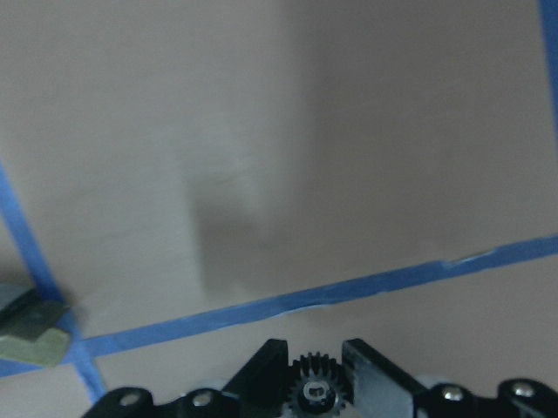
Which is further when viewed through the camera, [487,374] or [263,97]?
[487,374]

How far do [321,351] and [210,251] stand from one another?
7.1 centimetres

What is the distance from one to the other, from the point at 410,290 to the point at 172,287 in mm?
109

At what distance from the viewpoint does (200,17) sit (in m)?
0.16

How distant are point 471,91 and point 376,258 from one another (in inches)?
3.16

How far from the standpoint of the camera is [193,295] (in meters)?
0.18

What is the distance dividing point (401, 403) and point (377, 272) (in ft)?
0.26

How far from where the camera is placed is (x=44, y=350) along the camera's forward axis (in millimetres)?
168

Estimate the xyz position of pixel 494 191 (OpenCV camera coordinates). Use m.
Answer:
(0.093, -0.008, 0.176)

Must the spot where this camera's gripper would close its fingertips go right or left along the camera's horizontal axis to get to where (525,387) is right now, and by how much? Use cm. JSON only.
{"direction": "right", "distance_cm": 4.6}

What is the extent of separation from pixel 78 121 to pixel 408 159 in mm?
139

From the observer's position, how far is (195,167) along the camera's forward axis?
172 mm

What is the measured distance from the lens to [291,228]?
7.03 inches

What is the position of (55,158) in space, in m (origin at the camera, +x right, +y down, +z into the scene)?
(-0.095, -0.022, 0.170)

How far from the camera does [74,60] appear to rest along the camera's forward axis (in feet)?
0.53

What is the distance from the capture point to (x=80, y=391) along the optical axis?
197mm

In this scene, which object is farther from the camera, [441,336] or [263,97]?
[441,336]

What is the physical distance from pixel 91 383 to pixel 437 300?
170 millimetres

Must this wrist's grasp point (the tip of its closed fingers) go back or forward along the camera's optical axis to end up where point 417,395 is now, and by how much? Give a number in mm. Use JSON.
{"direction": "back", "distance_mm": 54}

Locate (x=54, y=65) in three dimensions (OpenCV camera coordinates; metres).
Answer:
(-0.091, -0.058, 0.162)

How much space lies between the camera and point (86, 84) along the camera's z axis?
0.536 ft

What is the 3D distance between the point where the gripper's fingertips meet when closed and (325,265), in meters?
0.04

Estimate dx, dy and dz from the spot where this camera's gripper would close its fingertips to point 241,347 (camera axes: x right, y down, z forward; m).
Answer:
(-0.031, 0.007, 0.032)

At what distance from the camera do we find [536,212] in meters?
0.18

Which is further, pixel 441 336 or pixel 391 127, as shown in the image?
pixel 441 336
